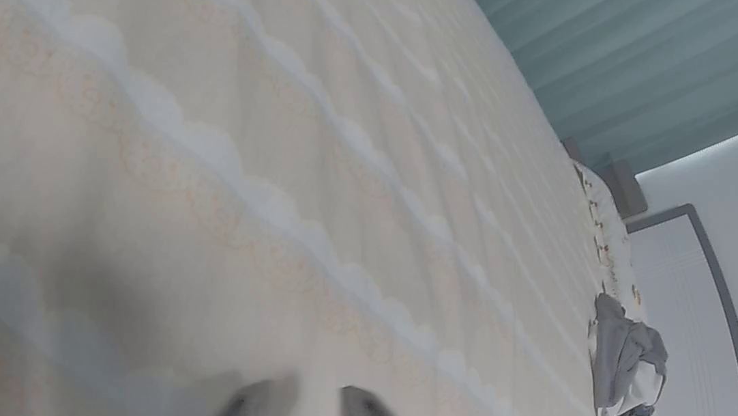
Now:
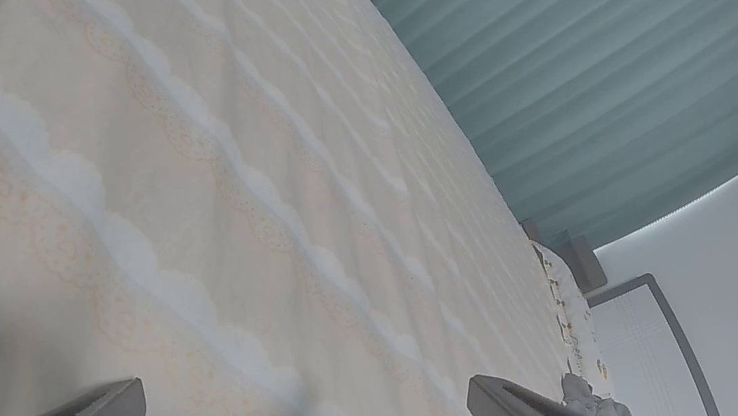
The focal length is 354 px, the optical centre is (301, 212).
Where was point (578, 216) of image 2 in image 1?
[622, 138]
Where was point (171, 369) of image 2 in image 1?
[196, 210]
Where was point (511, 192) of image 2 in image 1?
[551, 109]
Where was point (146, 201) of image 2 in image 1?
[170, 59]
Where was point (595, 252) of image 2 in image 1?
[637, 177]
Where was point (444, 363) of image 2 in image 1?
[476, 251]
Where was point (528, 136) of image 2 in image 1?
[570, 50]
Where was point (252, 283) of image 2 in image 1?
[278, 141]
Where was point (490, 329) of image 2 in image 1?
[524, 231]
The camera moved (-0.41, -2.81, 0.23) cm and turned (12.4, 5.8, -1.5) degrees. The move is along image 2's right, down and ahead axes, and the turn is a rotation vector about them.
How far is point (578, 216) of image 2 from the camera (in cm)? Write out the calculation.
Match in image 1: (622, 138)
Lens distortion: too large to triangulate
Estimated depth ≈ 150.9 cm
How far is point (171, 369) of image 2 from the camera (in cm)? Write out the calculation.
Match in image 1: (196, 210)
Lens distortion: too large to triangulate
Estimated depth ≈ 10.5 cm
